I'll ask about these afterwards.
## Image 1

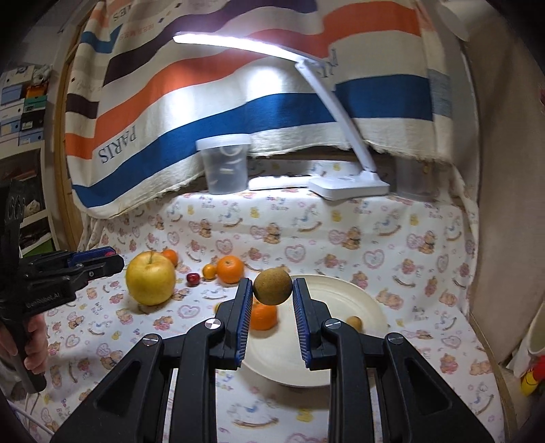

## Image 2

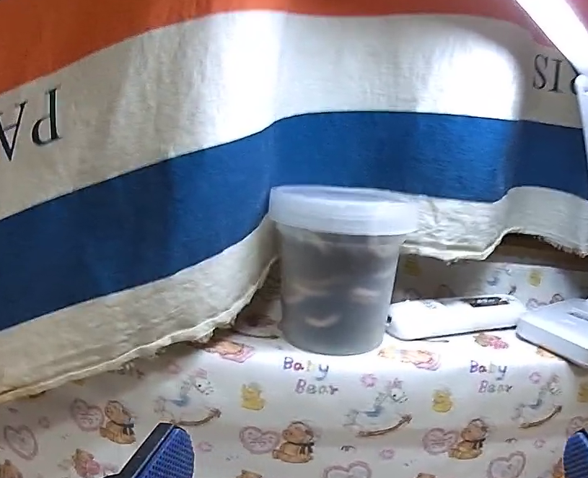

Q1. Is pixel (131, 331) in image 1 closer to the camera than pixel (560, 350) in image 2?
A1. Yes.

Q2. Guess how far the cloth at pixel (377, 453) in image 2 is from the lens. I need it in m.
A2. 0.288

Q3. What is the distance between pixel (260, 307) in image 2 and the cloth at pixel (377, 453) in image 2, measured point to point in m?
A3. 0.143

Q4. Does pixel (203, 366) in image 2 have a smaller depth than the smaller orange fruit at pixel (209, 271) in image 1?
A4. Yes.

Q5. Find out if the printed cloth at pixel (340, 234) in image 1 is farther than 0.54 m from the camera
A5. No.

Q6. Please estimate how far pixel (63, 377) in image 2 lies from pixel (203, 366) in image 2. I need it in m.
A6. 0.095

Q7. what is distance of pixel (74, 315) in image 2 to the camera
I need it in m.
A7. 0.240

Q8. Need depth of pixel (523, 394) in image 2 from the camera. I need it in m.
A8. 0.287

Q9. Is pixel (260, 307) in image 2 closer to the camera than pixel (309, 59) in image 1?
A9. No.

